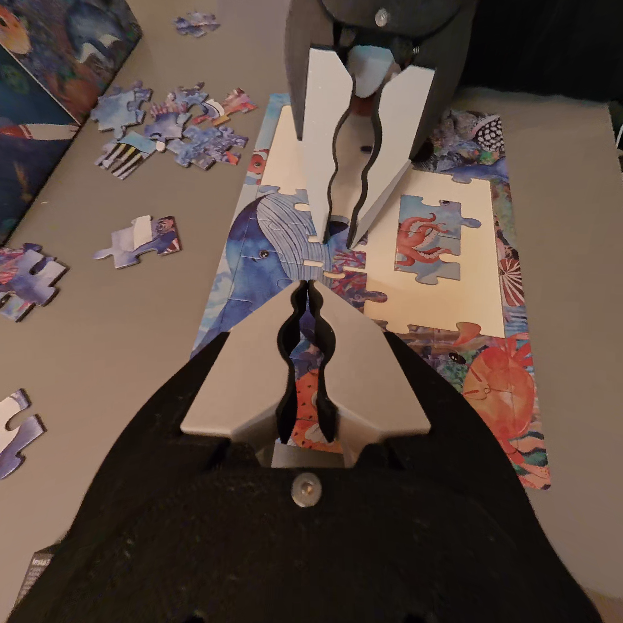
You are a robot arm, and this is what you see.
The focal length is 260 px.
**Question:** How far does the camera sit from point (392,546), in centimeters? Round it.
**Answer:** ~4cm

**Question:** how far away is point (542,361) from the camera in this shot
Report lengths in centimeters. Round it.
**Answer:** ~17cm

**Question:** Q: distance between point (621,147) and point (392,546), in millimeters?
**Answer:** ~469mm

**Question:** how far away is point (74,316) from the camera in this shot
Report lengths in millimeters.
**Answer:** ~179mm

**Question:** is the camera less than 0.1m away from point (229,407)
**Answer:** yes

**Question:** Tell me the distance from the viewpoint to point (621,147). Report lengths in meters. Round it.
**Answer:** ~0.29m

